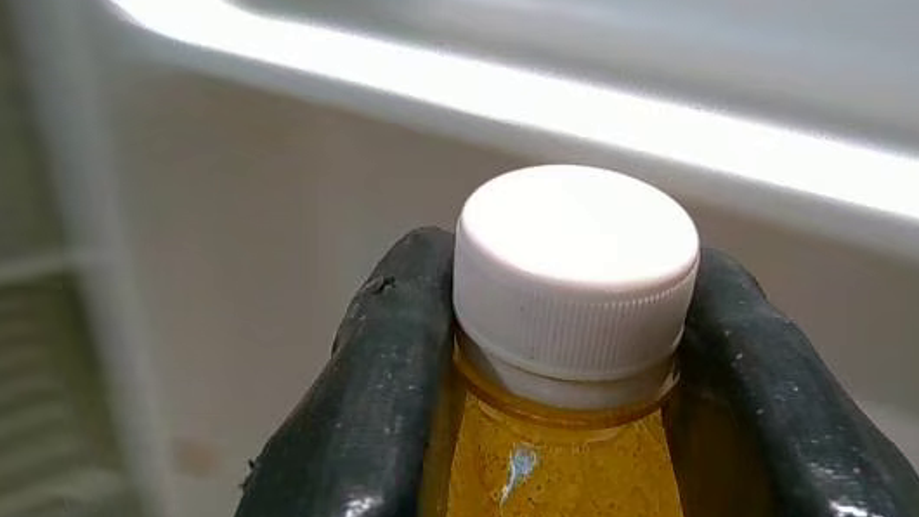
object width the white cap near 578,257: 2.5 cm.
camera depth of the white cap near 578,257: 7.3 cm.
